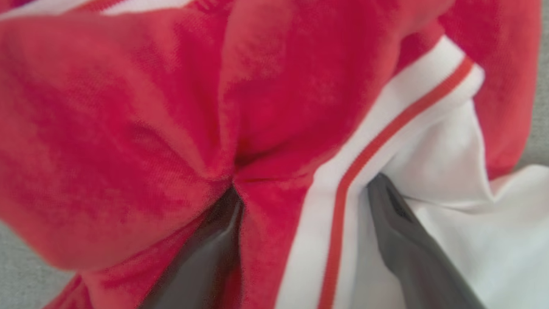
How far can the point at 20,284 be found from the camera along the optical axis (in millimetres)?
102

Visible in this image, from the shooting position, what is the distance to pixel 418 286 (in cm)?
6.7

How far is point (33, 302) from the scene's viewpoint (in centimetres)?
10.3

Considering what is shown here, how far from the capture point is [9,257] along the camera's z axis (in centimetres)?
10.3

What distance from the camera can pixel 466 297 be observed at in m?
0.059

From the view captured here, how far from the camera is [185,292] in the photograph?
0.068m

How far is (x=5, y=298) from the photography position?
0.103m
